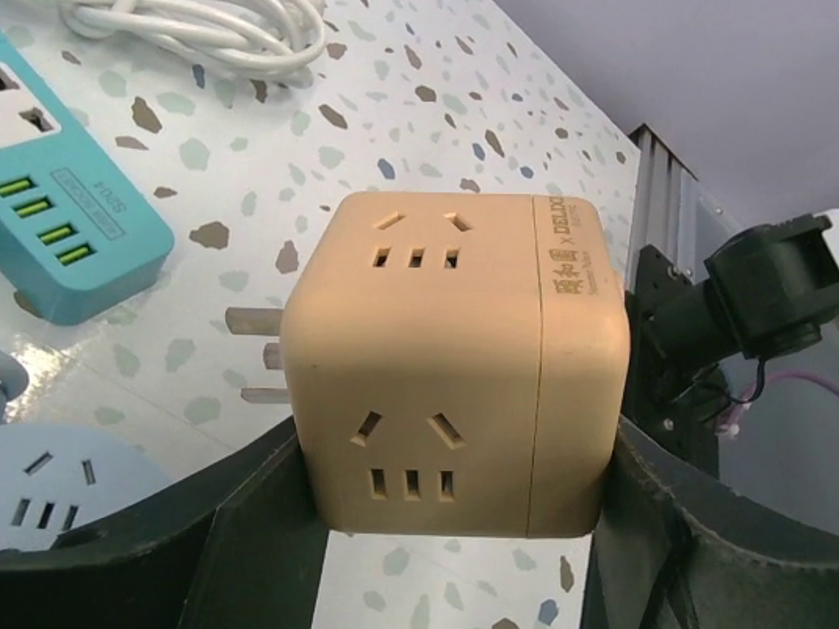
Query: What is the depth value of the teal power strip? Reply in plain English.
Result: Around 0.226 m.
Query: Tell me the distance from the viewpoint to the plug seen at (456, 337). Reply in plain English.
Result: 0.096 m from the camera.
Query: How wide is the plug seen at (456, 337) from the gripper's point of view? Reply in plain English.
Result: My estimate is 0.055 m.
